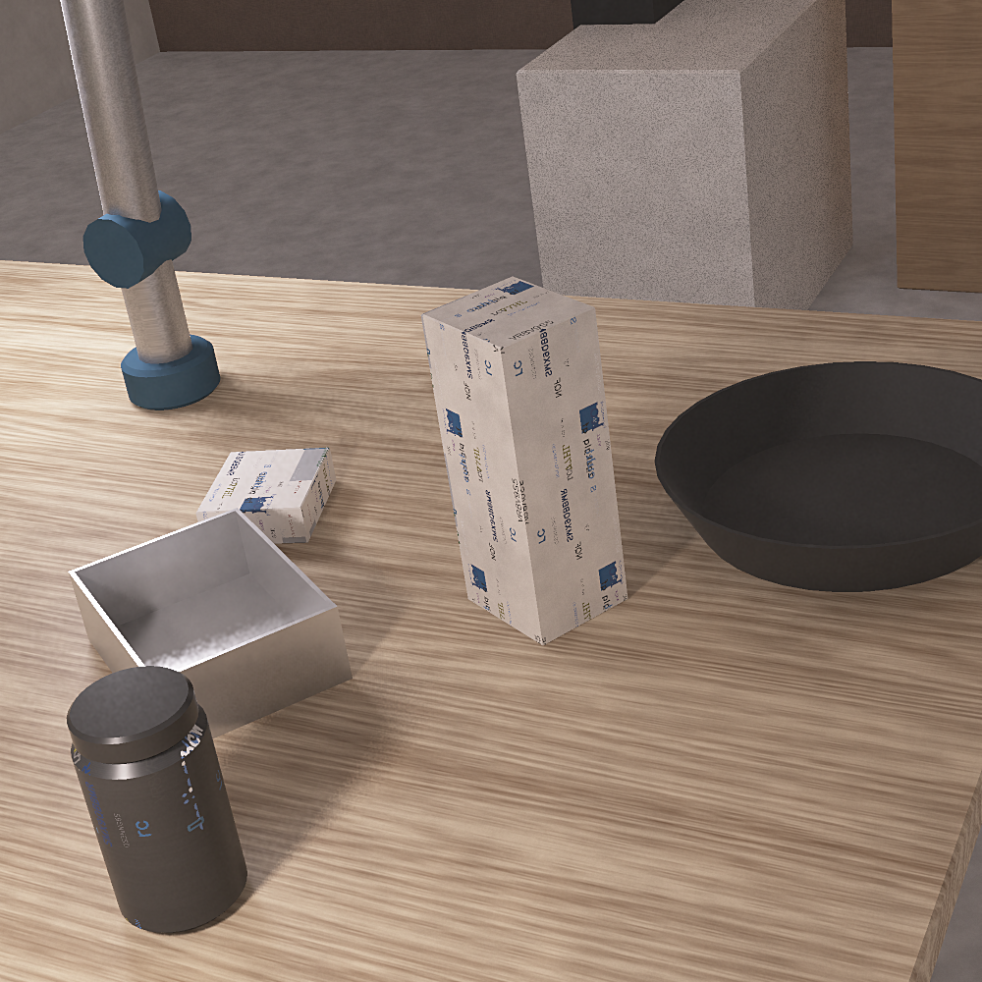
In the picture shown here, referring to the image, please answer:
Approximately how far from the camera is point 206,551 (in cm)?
108.5

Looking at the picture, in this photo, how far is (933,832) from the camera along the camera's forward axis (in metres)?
0.818

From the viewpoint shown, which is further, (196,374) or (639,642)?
(196,374)

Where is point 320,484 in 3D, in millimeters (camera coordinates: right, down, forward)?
(-116, -4, 1170)

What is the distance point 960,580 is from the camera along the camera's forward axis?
3.274ft

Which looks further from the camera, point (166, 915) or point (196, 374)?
point (196, 374)

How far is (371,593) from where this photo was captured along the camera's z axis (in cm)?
107.2

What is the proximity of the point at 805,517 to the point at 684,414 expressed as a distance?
11.0 cm

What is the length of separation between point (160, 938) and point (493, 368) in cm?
33.6

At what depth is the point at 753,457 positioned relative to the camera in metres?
1.150

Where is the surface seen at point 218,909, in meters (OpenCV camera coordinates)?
(-0.131, 0.201, 0.823)

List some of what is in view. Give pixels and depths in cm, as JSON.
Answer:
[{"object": "box", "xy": [274, 491], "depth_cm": 114.9}, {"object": "jar", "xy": [156, 798], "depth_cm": 78.1}]

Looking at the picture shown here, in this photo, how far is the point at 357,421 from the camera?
1.287 metres

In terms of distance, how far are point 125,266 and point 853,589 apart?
0.612 metres

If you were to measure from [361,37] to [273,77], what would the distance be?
0.942 ft

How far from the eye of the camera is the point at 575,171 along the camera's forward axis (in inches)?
104.07

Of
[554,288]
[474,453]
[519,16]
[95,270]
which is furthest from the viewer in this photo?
[519,16]

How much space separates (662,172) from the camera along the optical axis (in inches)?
101.58
